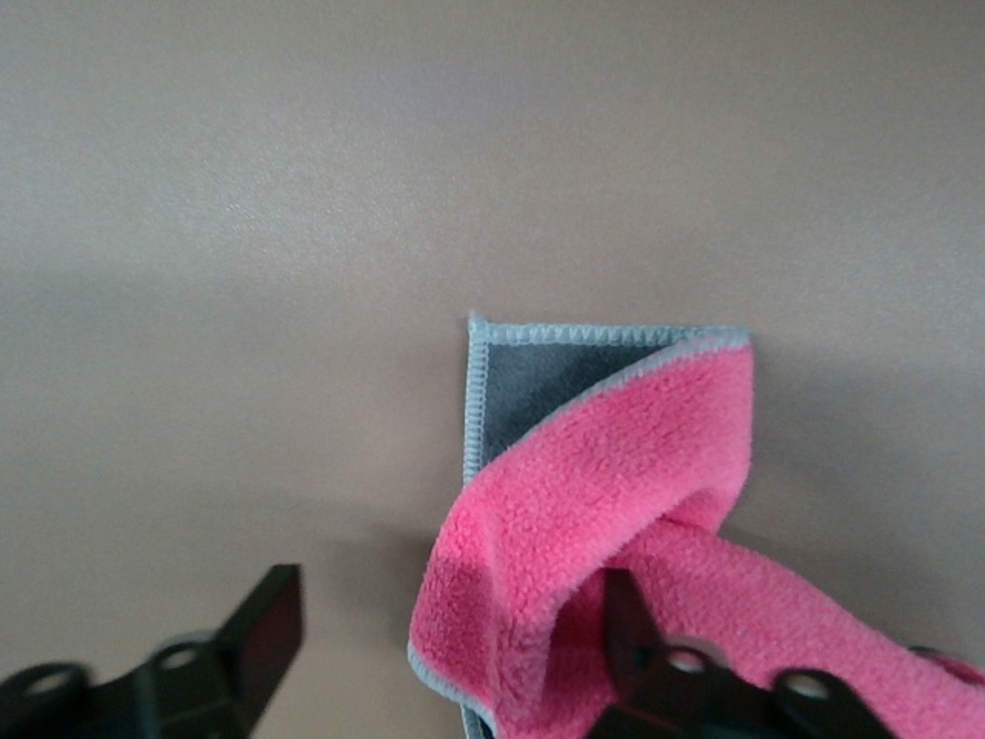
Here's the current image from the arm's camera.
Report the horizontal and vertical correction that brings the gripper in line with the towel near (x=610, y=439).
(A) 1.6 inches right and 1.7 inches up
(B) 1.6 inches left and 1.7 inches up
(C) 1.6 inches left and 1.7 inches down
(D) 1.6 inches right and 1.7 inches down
(A)

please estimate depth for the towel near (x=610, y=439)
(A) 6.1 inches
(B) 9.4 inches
(A)

